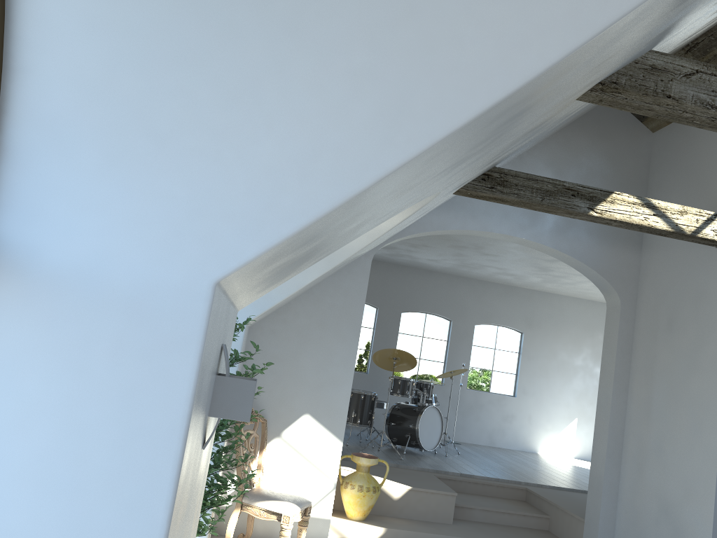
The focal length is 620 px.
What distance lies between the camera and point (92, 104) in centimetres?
131

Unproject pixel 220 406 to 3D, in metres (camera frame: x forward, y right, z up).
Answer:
(1.92, -0.43, -0.43)

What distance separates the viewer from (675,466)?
209 inches

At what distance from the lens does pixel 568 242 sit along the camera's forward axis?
6.23 m

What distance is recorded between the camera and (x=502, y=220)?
6.15 meters

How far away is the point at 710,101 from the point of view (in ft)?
9.60

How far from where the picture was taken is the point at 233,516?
16.3ft

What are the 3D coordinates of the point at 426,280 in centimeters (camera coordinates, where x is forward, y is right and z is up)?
(1130, 123, -21)

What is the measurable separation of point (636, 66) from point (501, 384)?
361 inches

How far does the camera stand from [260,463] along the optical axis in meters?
5.39

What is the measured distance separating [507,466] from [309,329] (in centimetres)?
462

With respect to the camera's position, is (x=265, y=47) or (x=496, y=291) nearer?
(x=265, y=47)

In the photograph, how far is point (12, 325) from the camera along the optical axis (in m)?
1.28

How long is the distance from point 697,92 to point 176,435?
2.81 m

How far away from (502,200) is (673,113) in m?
1.98

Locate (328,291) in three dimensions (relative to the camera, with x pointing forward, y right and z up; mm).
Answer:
(5798, -278, -213)

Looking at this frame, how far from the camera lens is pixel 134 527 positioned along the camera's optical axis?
1.27m

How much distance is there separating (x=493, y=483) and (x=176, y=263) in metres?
6.98

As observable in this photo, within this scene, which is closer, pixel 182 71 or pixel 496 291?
pixel 182 71

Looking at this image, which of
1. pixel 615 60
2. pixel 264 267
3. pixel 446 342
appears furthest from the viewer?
pixel 446 342

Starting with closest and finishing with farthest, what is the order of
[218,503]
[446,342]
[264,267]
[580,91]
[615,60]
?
[264,267] → [615,60] → [580,91] → [218,503] → [446,342]

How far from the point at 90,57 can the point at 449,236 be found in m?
7.13

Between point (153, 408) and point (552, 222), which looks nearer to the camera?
point (153, 408)
